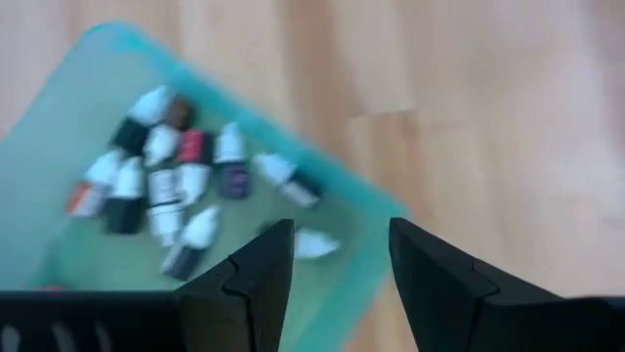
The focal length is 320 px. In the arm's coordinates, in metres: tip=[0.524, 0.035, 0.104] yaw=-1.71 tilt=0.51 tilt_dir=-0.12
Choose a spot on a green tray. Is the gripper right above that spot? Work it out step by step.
Green tray: pixel (363, 262)
Spot straight below the gripper: (332, 232)
Error right in the image ≈ 0.021 m
Error up in the image ≈ -0.020 m
Image right, in the arm's axes = (cos(yaw), sin(yaw)) = (cos(-1.71), sin(-1.71)) = (-0.139, -0.990)
Image up, in the arm's axes = (-sin(yaw), cos(yaw)) = (0.990, -0.139)
Move = error right * image right + error up * image up = 0.021 * (-0.139, -0.990) + (-0.020) * (0.990, -0.139) = (-0.023, -0.018) m
Target = tip + move = (0.524, 0.035) + (-0.023, -0.018) = (0.501, 0.017) m
Length of the move = sqrt((-0.023)^2 + (-0.018)^2) = 0.029 m
Lined up (within 0.02 m)? 0.029 >= 0.02, so no
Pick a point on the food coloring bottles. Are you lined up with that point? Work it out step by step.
Food coloring bottles: pixel (166, 186)
Spot straight below the gripper: (332, 232)
Error right in the image ≈ -0.103 m
Error up in the image ≈ 0.028 m
Image right, in the arm's axes = (cos(yaw), sin(yaw)) = (cos(-1.71), sin(-1.71)) = (-0.139, -0.990)
Image up, in the arm's axes = (-sin(yaw), cos(yaw)) = (0.990, -0.139)
Move = error right * image right + error up * image up = -0.103 * (-0.139, -0.990) + 0.028 * (0.990, -0.139) = (0.042, 0.098) m
Target = tip + move = (0.524, 0.035) + (0.042, 0.098) = (0.566, 0.133) m
Length of the move = sqrt(0.042^2 + 0.098^2) = 0.107 m
Lined up (within 0.02 m)? 0.107 >= 0.02, so no
